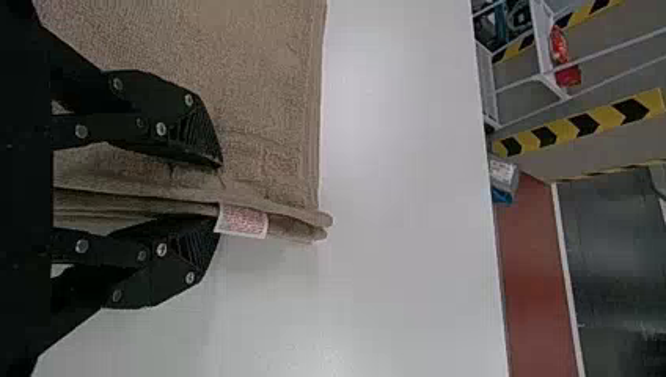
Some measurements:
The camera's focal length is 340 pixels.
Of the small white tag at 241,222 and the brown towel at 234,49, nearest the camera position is the small white tag.
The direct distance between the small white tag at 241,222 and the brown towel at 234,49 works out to 13 centimetres.
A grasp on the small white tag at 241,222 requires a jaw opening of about 2 centimetres.
